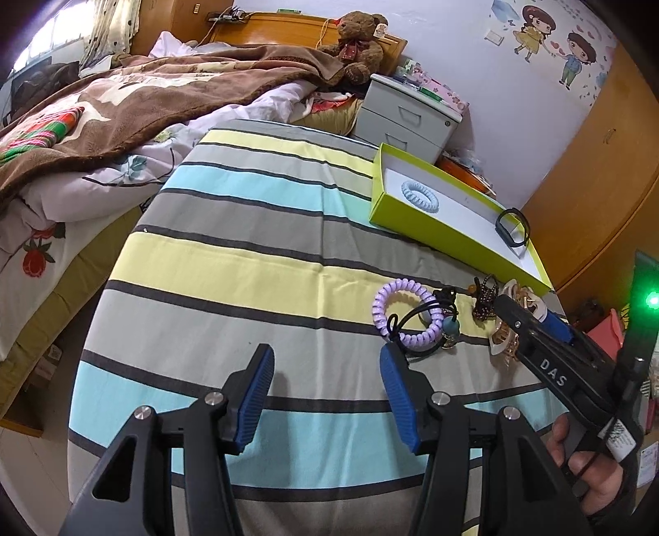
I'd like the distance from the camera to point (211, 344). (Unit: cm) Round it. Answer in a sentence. Point (211, 344) lies at roughly 13 centimetres from the camera.
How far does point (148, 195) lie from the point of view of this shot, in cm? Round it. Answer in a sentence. Point (148, 195) appears at a camera distance of 35 centimetres.
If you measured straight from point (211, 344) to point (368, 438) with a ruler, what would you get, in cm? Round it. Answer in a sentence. The Euclidean distance from point (211, 344) to point (368, 438) measures 10 centimetres.
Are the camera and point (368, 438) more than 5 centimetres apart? yes
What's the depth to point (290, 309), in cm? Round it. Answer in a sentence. The depth at point (290, 309) is 16 centimetres.
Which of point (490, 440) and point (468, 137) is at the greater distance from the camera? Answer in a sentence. Of the two, point (490, 440) and point (468, 137), the farther is point (468, 137).
